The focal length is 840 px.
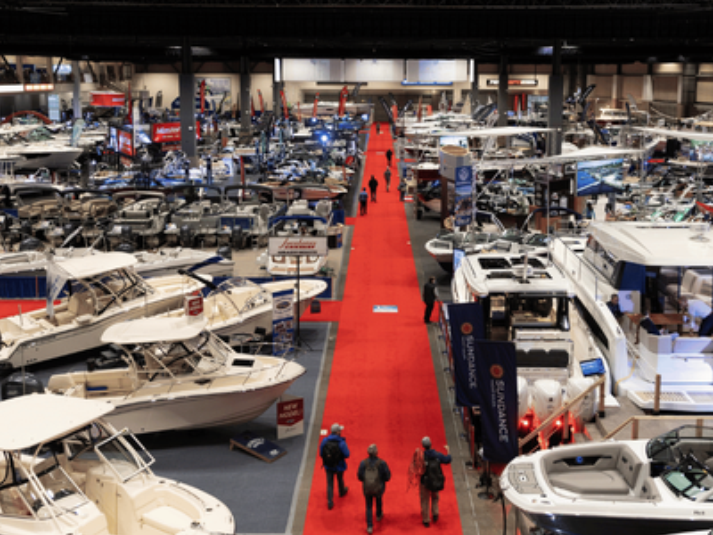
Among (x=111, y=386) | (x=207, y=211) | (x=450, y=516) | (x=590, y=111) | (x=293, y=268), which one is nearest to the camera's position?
(x=450, y=516)

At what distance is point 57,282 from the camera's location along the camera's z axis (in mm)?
14758

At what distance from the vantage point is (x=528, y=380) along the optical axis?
36.5 feet

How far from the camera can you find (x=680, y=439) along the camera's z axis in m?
8.86

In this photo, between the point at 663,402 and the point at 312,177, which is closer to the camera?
the point at 663,402

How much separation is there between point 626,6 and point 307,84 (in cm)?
5764

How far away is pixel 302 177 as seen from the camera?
102 feet

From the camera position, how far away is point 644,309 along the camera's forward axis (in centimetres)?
1250

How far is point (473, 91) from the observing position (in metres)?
55.8

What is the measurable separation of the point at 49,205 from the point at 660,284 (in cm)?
1885

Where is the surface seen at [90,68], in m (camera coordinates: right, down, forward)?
(-20.69, -15.48, 65.24)

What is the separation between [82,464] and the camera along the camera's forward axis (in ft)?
29.9

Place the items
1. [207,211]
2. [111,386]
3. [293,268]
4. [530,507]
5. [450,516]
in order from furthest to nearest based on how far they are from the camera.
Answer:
1. [207,211]
2. [293,268]
3. [111,386]
4. [450,516]
5. [530,507]

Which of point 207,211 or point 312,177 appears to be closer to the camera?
point 207,211

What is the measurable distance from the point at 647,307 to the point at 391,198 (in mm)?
21998

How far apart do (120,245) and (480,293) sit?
40.1 ft

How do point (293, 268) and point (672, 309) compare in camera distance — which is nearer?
point (672, 309)

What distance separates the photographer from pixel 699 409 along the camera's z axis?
10919 mm

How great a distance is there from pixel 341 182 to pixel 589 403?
69.9 feet

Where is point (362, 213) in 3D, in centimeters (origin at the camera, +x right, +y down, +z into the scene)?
(23, -194, 2975)

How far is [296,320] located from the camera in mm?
15837

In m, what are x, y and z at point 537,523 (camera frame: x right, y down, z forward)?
(1.72, 2.42, 8.00)

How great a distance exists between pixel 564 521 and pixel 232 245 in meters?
17.3
